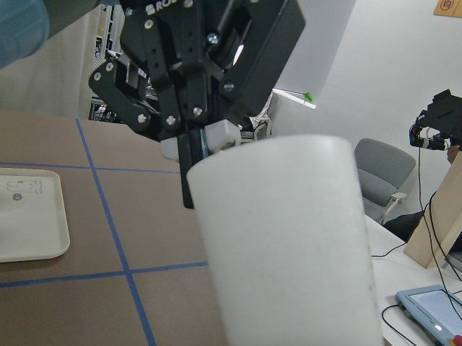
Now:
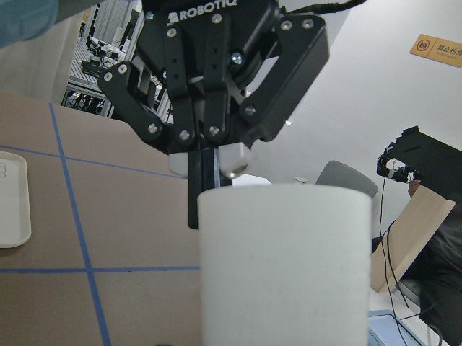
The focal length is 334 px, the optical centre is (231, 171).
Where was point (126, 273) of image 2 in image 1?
[163, 272]
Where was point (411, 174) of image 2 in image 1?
[447, 140]
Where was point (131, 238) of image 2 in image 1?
[164, 238]
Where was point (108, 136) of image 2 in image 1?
[134, 143]
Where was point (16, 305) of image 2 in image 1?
[63, 311]
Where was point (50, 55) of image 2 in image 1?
[71, 73]
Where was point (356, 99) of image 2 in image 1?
[382, 72]
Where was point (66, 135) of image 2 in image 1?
[94, 146]
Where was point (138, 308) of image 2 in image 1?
[177, 304]
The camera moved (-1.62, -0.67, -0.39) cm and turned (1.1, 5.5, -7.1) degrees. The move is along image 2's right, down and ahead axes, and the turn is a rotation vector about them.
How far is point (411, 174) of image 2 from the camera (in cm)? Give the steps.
In image 1: (447, 140)
Lens distortion: small
With the camera's turn undone = (447, 140) rotated by (-1.1, -5.5, 7.1) degrees = (406, 171)
Shift in x = 406 - 411 = -5 px, too small to triangulate
Estimated depth ~ 124.1 cm
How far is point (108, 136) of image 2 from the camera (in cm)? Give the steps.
In image 1: (134, 143)
Lens distortion: small
With the camera's turn undone = (134, 143) rotated by (-1.1, -5.5, 7.1) degrees = (102, 134)
Shift in x = 102 - 108 = -6 px, too small to triangulate
Estimated depth ~ 109.2 cm
